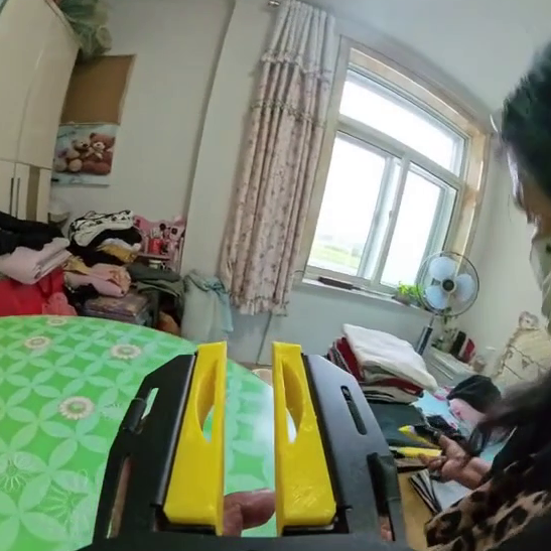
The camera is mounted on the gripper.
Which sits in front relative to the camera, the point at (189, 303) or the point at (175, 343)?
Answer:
the point at (175, 343)
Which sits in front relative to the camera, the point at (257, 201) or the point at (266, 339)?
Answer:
the point at (257, 201)
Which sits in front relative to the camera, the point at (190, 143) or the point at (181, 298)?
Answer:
the point at (181, 298)
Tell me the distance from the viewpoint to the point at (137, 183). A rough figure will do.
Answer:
approximately 2.1 metres
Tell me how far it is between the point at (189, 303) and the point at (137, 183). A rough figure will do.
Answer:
approximately 1.1 metres
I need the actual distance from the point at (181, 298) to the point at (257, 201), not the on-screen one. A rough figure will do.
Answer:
approximately 0.9 metres
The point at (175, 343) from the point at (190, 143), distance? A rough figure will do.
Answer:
approximately 1.9 metres
